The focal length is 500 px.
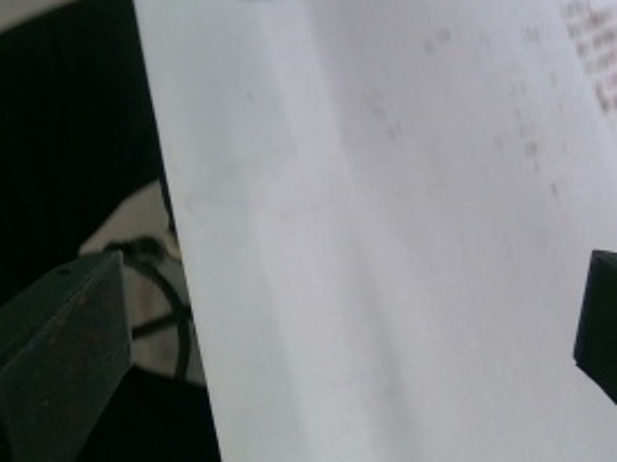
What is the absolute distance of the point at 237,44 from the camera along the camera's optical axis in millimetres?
279

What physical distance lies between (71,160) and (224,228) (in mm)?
241

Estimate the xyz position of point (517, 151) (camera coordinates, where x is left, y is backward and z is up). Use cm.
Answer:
(-10.4, -24.5, 3.9)

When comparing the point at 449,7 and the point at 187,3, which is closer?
the point at 449,7

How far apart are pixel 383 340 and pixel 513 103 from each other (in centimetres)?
13.6

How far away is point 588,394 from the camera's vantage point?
21.7 centimetres

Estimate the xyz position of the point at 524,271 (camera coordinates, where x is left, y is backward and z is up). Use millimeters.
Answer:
(-102, -232, -19)

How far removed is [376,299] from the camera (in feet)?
0.78

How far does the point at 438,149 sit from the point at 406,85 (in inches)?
1.53

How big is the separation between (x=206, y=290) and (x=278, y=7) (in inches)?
6.39

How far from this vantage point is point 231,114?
270 mm

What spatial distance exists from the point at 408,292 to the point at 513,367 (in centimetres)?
5.8

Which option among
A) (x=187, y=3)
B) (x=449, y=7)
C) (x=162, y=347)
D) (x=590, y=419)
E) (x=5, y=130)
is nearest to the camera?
(x=590, y=419)

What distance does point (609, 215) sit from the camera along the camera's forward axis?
0.23 meters

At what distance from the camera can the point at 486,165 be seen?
0.24 metres

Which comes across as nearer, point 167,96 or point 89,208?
point 167,96

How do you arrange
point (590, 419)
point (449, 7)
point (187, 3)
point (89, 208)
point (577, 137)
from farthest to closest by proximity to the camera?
point (89, 208) → point (187, 3) → point (449, 7) → point (577, 137) → point (590, 419)

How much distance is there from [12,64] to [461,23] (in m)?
0.36

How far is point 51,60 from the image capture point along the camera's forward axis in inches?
16.72

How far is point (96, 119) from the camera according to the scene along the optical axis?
43.4cm

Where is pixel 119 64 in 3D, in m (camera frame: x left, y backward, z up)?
(0.167, -0.440, 0.147)

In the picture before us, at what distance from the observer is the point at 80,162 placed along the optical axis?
431 millimetres

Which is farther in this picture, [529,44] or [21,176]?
[21,176]
